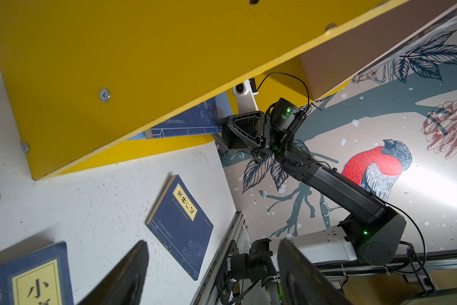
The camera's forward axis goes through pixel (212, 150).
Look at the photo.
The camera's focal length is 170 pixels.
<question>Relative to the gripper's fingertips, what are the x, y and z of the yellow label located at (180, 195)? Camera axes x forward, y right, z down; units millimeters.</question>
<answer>[317, -76, 53]</answer>
